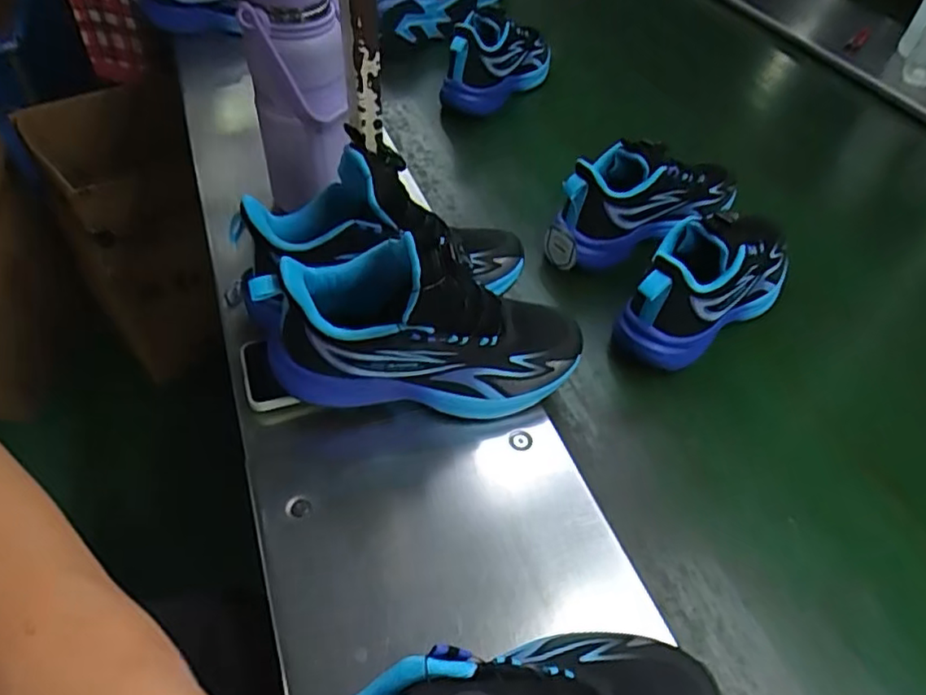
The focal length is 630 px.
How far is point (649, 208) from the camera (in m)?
0.640
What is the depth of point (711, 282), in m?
0.551
